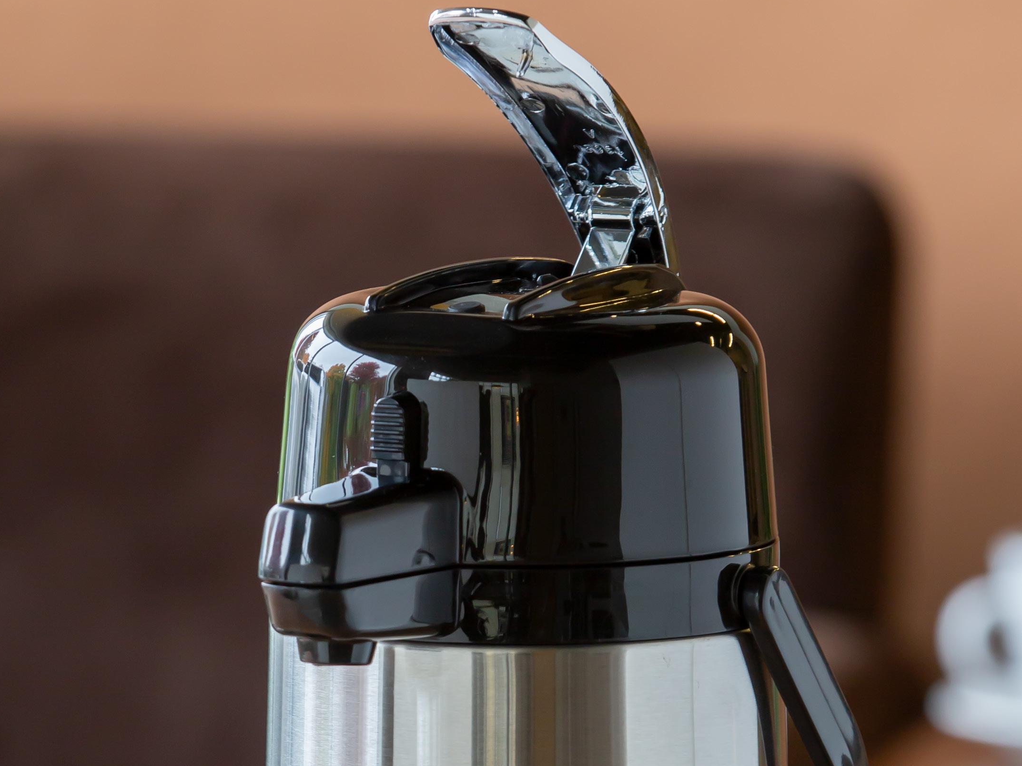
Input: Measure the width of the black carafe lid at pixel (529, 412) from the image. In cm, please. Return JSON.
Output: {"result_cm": 14.2}
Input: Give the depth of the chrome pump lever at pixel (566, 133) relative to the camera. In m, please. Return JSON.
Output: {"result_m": 1.084}
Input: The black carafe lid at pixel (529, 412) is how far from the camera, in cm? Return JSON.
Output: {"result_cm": 101.6}
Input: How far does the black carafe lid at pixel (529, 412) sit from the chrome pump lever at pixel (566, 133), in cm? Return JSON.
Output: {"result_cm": 10.8}
